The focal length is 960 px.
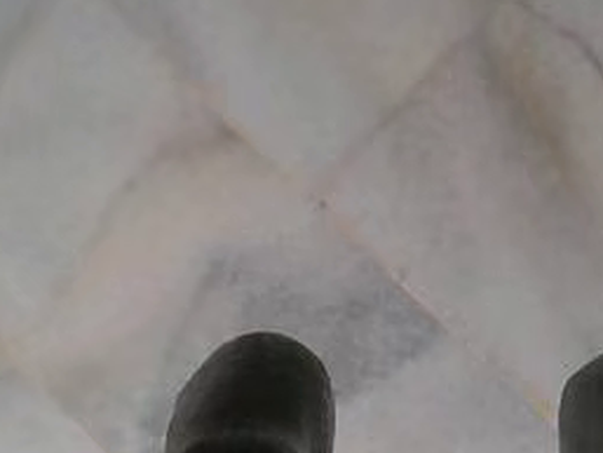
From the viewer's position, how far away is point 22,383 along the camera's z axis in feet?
2.387

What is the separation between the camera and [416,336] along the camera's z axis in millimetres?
641

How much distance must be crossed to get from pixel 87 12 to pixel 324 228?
0.243 metres

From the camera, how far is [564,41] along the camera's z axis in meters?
0.635

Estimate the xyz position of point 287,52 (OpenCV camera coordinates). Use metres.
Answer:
(-0.009, -0.119, 0.688)

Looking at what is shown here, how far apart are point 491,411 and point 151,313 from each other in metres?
0.254

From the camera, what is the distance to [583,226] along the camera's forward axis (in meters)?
0.618

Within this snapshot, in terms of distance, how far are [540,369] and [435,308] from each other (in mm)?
81

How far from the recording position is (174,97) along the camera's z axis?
2.331 ft

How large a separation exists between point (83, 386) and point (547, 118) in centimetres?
38.3

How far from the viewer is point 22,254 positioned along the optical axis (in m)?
0.737

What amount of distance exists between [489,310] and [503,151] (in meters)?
0.106

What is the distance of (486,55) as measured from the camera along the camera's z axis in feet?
2.126

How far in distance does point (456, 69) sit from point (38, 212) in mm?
324

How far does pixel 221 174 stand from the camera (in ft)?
2.275

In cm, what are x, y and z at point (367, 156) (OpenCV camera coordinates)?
(4.5, -4.7, 66.4)

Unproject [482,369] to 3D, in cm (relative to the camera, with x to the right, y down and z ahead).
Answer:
(12.0, 9.5, 62.6)

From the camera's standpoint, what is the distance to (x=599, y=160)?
2.033 ft
